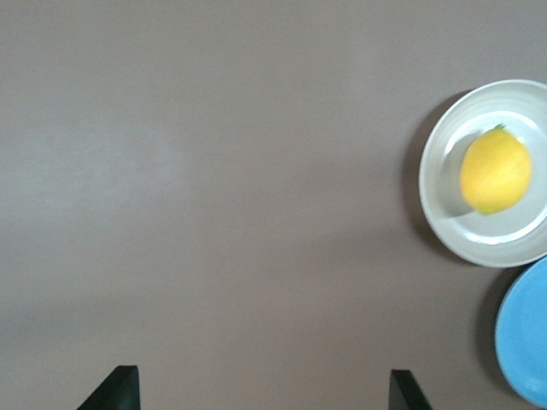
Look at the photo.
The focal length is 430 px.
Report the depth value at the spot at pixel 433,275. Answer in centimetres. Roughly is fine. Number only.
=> 47
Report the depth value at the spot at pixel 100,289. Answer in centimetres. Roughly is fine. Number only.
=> 46
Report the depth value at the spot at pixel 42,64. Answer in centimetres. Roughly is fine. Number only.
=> 44
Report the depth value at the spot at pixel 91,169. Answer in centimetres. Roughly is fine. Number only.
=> 45
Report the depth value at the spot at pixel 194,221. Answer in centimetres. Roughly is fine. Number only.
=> 45
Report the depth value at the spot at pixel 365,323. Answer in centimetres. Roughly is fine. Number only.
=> 47
